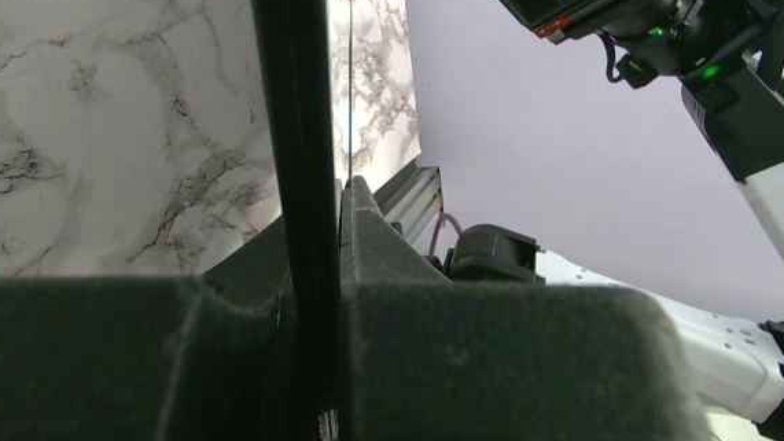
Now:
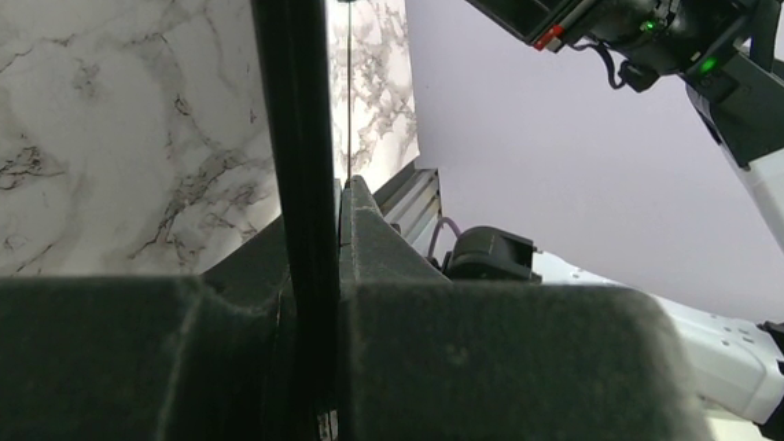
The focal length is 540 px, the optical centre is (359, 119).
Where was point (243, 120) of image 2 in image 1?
[243, 120]
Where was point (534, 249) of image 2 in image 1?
[537, 248]
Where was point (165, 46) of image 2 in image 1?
[163, 46]
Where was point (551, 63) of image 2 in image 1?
[552, 57]
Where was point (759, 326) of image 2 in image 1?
[761, 325]
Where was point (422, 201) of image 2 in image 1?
[423, 199]
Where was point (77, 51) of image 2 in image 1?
[74, 52]
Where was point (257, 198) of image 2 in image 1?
[257, 198]
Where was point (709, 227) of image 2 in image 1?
[712, 223]
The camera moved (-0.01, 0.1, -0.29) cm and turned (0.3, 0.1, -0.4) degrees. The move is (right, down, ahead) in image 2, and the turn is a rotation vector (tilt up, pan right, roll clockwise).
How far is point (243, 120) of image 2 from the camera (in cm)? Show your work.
Match in image 1: (243, 120)
Lens distortion: small
Corrected for the turn = (243, 120) rotated by (-0.3, -0.1, 0.4) degrees = (242, 122)
Disparity in y = 122 - 120 = 2 px, too small to triangulate
Estimated depth ≈ 33.4 cm
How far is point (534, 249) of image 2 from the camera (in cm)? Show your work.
Match in image 1: (537, 248)
Lens distortion: small
Corrected for the turn = (537, 248) rotated by (-0.3, -0.1, 0.4) degrees = (535, 252)
Disparity in y = 252 - 249 = 3 px, too small to triangulate
Estimated depth ≈ 48.1 cm
